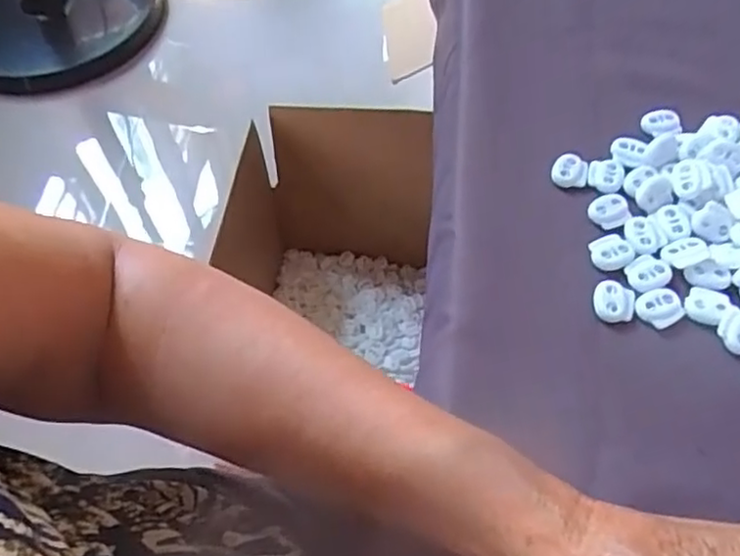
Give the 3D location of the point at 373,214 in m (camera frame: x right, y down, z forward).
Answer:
(0.005, -0.083, 0.879)

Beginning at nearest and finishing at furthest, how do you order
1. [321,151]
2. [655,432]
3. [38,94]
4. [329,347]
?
[329,347], [655,432], [321,151], [38,94]

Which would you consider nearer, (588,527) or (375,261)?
(588,527)

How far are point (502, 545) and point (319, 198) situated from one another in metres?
0.684

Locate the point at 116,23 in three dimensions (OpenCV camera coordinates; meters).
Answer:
(-0.551, -0.553, 1.451)

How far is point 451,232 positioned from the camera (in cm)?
36.6

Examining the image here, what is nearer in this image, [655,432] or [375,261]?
[655,432]

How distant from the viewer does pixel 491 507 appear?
0.697ft

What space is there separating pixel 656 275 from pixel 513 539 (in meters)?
0.182

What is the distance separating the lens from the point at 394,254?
3.059 feet

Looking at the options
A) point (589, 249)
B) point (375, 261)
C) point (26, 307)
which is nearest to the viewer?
point (26, 307)

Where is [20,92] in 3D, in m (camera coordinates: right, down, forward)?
(-0.615, -0.326, 1.172)

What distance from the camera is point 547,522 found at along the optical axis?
0.668 ft

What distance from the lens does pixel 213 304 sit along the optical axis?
278 millimetres

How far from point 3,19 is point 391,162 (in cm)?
90.3

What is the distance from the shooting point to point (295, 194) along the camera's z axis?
2.814 ft

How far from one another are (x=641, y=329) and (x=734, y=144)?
0.426 feet

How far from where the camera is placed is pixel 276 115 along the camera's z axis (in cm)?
73.9

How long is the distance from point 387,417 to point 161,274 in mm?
119

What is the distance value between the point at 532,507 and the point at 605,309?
0.479 feet

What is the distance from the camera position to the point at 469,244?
35.6 cm

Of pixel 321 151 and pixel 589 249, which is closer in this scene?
pixel 589 249

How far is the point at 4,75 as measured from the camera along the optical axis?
115.6 centimetres
